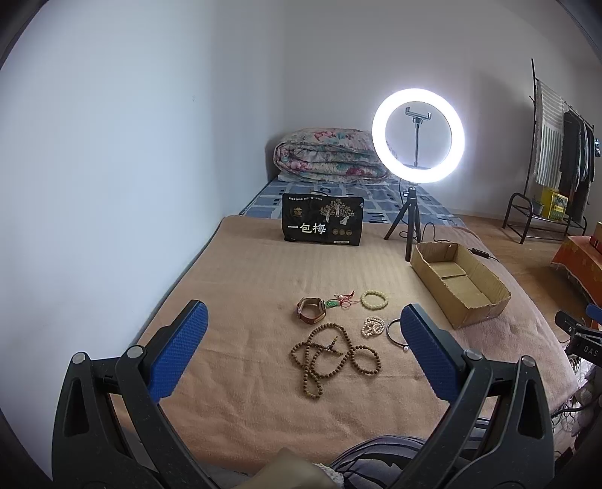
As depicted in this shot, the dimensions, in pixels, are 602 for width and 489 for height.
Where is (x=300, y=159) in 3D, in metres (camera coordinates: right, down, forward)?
(-0.007, -0.459, 1.310)

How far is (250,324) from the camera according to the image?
0.413 m

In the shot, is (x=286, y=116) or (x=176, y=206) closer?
(x=176, y=206)

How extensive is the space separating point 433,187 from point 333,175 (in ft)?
3.480

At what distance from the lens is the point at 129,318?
34.5cm

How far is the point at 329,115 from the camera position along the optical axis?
158.4 cm

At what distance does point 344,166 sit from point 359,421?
1.296m

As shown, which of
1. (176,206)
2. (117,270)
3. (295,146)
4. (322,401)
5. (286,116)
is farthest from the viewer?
(286,116)

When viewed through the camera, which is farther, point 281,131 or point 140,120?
point 281,131

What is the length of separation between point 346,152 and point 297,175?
0.322m

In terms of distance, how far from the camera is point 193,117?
523 millimetres

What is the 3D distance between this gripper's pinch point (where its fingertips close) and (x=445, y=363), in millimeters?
86

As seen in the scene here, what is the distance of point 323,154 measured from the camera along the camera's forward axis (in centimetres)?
129.7

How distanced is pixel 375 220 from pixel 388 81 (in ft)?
4.285

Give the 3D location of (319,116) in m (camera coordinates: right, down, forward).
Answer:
(0.131, -0.917, 1.594)

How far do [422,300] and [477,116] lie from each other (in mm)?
1982

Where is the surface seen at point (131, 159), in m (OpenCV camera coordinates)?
(-0.326, -0.149, 0.336)

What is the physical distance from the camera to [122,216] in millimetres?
335

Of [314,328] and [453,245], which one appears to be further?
[453,245]

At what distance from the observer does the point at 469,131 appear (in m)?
1.475

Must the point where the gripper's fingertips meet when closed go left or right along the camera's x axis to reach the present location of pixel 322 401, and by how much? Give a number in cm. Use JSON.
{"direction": "right", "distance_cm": 3.1}

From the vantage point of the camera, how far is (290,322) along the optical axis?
0.424 meters

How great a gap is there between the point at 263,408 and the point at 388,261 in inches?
19.12

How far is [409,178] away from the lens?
1.874ft

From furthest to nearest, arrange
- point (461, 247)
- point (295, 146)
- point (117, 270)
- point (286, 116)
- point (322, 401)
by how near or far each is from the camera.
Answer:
point (286, 116) → point (295, 146) → point (461, 247) → point (117, 270) → point (322, 401)

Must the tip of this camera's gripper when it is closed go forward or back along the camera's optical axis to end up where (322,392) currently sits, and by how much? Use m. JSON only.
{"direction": "forward", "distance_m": 0.159}

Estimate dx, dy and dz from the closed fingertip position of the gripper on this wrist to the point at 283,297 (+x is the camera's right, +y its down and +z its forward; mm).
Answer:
(-40, 93, 353)
